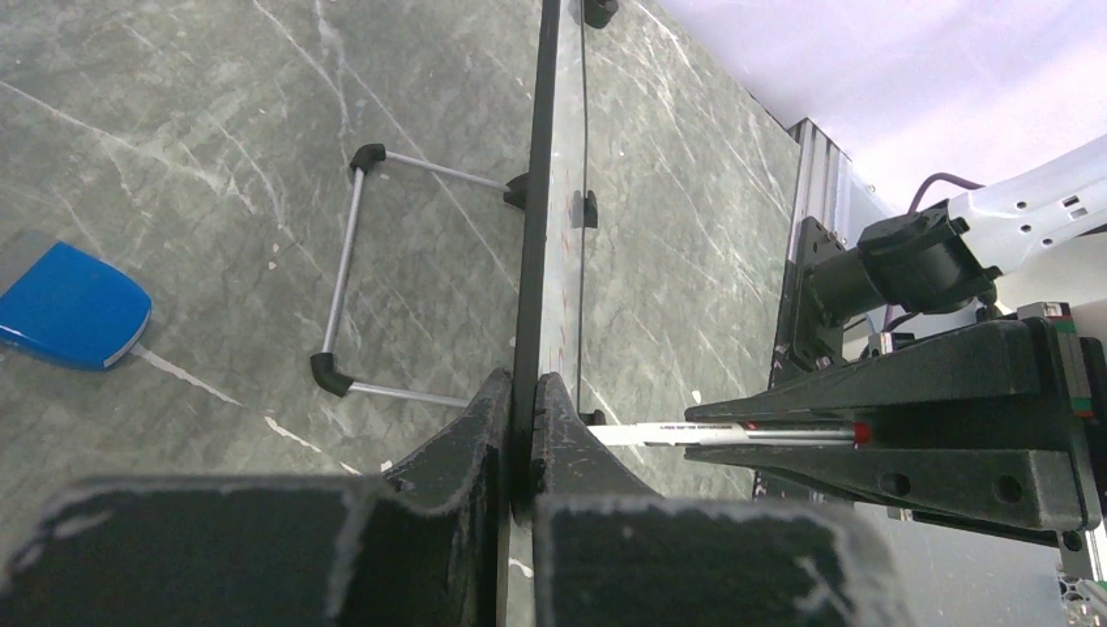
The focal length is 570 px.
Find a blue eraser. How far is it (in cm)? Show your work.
Pixel: (75, 307)
Edge pixels: (45, 358), (87, 253)
Size in the image = √((87 − 45)² + (358 − 253)²) = 113 px
Actual size ≈ 4.5 cm
Distance from the camera = focal length × actual size ÷ size in the image = 570 × 4.5 ÷ 113 = 22.7 cm
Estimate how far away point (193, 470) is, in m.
0.242
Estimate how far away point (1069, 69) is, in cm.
60.0
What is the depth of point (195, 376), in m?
0.254
